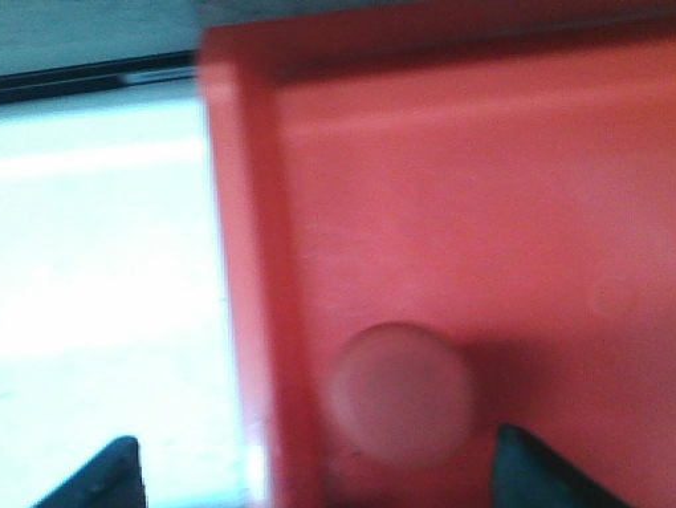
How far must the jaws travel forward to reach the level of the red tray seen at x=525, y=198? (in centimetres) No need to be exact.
That'd be 15 centimetres.

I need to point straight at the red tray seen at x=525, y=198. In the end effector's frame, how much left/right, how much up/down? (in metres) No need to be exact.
You'd move 0.08 metres right and 0.02 metres up.

